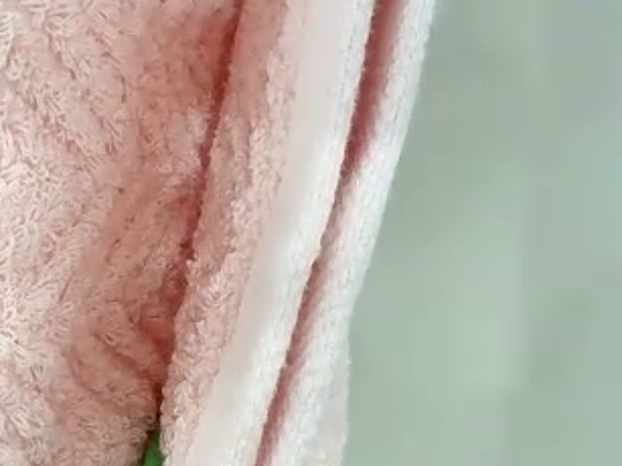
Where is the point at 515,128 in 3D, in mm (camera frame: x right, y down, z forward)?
(131, -66, 452)

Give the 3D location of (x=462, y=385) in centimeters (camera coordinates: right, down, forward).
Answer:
(10.1, 9.8, 46.7)

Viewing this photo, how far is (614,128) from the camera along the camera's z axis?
438 millimetres

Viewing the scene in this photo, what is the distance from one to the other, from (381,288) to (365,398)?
7.4 centimetres

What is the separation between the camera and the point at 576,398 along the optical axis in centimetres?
45.1

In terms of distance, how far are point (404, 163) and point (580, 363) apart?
172 mm

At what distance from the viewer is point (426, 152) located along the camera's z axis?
0.466 meters

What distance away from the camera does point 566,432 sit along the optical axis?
17.82 inches

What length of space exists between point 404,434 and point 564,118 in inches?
9.03

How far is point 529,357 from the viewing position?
45.7 centimetres

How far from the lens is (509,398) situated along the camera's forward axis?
18.13 inches

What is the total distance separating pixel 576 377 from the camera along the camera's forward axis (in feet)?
1.478

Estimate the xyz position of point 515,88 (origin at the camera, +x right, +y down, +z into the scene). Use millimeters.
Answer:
(131, -92, 451)

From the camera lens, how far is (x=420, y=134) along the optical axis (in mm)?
466

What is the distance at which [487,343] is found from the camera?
1.517 feet
